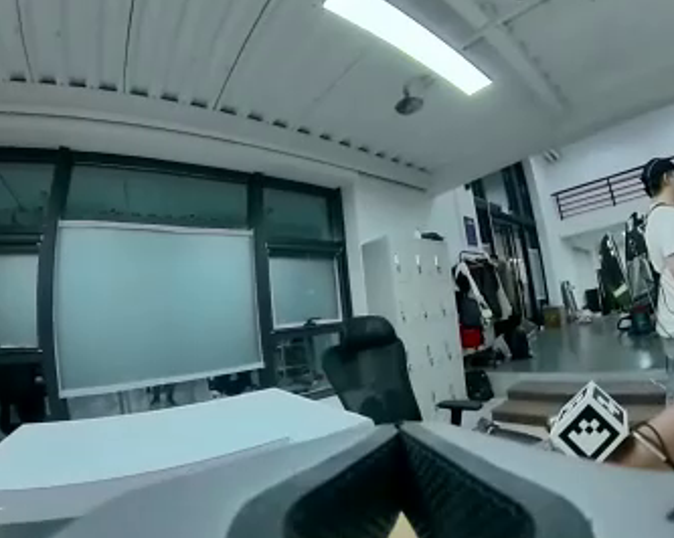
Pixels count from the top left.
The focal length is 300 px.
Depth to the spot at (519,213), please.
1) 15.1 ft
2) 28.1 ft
1) 15.1 ft
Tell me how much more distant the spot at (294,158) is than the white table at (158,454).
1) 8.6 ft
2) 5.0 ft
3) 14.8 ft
1) 8.6 ft
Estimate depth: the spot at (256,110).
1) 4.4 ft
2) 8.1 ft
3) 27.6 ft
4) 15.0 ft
2) 8.1 ft
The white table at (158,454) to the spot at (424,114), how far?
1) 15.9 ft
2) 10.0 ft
2) 10.0 ft
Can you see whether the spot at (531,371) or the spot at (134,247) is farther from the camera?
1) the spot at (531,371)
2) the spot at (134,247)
1) the spot at (531,371)
